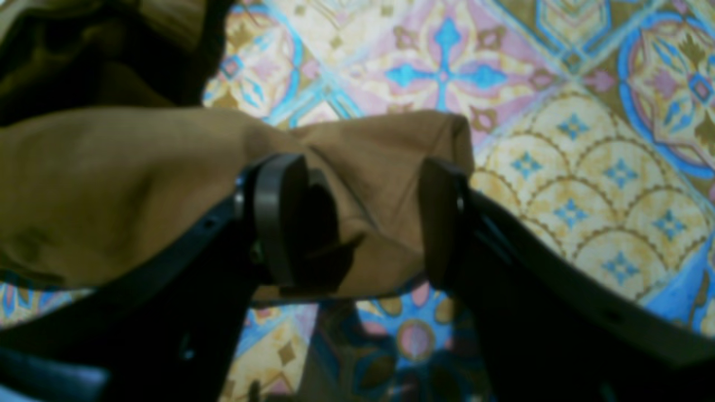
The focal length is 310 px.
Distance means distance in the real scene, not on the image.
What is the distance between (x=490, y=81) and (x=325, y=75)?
8.9 centimetres

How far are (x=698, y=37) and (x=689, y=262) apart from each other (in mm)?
111

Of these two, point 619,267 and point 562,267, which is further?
point 619,267

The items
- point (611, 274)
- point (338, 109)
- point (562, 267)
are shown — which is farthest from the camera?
point (338, 109)

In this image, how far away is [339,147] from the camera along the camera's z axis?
0.13m

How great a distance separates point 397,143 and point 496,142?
5.5cm

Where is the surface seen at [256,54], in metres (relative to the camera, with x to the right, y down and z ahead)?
(-0.061, -0.089, 0.185)

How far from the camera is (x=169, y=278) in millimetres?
62

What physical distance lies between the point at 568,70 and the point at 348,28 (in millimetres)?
120

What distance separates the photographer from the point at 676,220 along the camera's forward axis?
131mm

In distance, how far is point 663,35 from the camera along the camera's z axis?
14.8 cm

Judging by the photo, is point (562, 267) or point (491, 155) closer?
point (562, 267)

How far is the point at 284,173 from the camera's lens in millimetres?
85

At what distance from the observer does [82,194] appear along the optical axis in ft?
0.40

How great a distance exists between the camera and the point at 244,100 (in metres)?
0.18

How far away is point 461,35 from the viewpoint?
0.17 m

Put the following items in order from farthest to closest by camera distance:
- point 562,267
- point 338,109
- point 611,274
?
point 338,109, point 611,274, point 562,267

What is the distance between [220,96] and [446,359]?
0.612ft

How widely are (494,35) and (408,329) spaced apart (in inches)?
6.18

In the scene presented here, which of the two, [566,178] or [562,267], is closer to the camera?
[562,267]

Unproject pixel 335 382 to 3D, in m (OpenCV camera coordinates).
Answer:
(-0.010, 0.083, 0.140)

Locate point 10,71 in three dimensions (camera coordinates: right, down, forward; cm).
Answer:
(-15.5, -5.8, 13.3)

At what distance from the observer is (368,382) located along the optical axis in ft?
0.45
